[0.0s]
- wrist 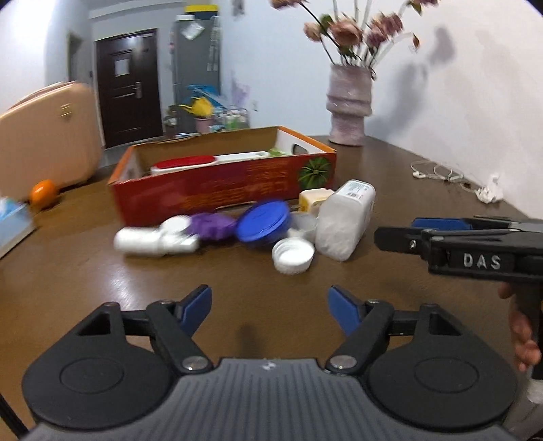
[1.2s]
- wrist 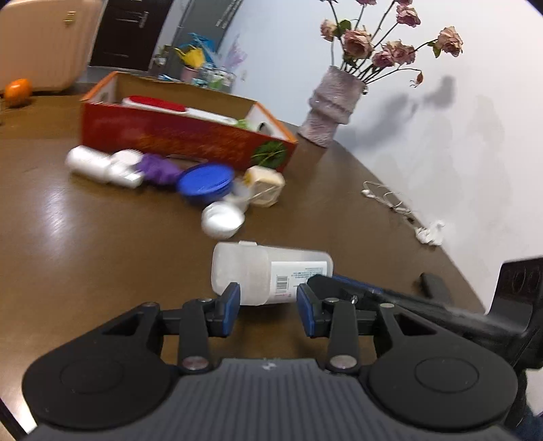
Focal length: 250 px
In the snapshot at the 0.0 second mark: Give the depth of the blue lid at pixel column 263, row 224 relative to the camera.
10.9 inches.
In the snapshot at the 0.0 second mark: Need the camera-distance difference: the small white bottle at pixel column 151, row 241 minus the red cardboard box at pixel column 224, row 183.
-2.9 inches.
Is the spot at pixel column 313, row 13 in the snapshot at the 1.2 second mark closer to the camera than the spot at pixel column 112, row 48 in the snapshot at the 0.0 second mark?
Yes.
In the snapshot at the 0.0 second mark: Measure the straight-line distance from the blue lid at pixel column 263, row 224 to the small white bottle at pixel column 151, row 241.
4.9 inches.
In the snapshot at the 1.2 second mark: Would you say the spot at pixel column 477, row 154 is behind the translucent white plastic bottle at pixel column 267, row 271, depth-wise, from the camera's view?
Yes.
